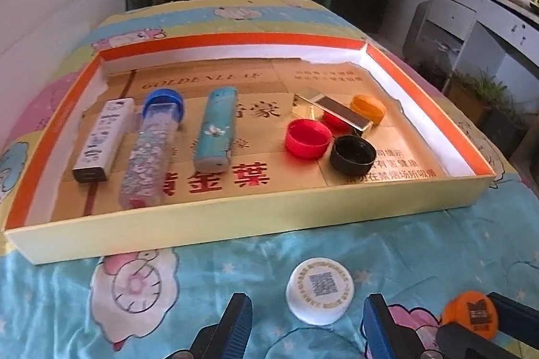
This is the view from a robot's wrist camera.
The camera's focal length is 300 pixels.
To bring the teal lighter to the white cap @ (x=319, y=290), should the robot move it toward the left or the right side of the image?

right

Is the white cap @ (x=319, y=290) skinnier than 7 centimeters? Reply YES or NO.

YES

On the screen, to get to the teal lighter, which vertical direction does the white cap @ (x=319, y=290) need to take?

up

